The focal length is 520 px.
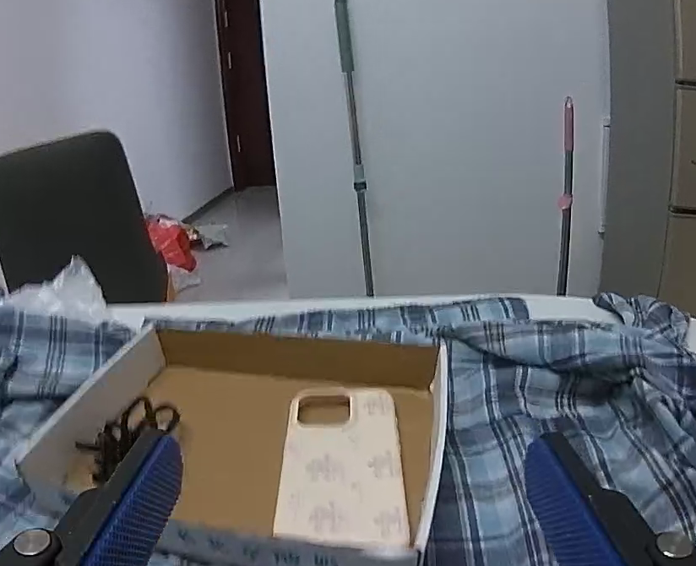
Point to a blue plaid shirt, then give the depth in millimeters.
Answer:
[647,410], 281 millimeters

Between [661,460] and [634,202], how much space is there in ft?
3.358

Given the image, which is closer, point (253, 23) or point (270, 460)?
point (270, 460)

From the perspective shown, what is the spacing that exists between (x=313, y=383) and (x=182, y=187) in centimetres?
332.6

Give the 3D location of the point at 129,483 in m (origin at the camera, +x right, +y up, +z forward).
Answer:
(-0.042, -0.038, 0.089)

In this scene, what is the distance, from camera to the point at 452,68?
127.7 centimetres

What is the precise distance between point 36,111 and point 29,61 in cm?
24.7

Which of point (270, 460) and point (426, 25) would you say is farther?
point (426, 25)

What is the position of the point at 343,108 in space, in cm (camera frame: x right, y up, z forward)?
(-1.3, 47.7, 136.8)

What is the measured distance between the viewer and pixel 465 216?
1.425 meters

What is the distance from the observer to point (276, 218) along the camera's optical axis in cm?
350.2

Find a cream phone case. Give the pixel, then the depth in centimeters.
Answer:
[343,477], 28.6 centimeters

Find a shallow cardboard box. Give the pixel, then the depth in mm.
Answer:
(436, 435), 279 mm

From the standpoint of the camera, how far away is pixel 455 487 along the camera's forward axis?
0.944ft

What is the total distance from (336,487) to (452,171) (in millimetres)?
1219

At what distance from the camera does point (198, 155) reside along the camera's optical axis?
3.669m

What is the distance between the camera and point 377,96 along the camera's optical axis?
52.83 inches

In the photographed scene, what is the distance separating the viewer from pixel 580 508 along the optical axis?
81mm

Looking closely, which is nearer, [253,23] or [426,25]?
[426,25]

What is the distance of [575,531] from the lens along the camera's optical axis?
81 mm
